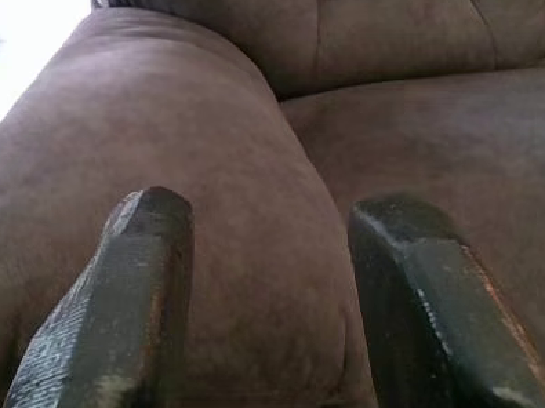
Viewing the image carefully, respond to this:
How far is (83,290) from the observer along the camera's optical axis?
0.213 feet

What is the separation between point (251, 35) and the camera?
0.716 m

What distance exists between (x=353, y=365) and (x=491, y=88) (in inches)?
20.60

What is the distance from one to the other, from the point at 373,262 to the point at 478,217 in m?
0.414

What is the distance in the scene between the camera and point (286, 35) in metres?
0.726

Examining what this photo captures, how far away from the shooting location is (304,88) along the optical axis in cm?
76.4

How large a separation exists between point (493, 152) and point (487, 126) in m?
0.063

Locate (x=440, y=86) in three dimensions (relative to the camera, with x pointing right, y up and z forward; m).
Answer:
(0.221, 0.157, 0.745)

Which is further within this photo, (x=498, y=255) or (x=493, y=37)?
(x=493, y=37)

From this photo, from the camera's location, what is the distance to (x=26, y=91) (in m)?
0.447

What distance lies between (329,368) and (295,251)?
0.212ft

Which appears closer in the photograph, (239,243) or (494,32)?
(239,243)

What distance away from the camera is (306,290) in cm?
30.0

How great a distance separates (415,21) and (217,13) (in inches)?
10.82

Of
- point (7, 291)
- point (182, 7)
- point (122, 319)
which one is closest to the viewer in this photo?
point (122, 319)

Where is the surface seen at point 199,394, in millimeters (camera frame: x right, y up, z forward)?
(-37, -96, 284)

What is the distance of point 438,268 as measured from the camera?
0.070m

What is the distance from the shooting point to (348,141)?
60.4 cm

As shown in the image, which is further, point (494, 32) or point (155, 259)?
point (494, 32)

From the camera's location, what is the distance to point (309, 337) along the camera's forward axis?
29.5 centimetres

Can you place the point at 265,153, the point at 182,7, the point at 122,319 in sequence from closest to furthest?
the point at 122,319
the point at 265,153
the point at 182,7

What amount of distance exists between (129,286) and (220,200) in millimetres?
247

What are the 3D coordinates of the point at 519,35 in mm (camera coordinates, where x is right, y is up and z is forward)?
(357, 246, 820)
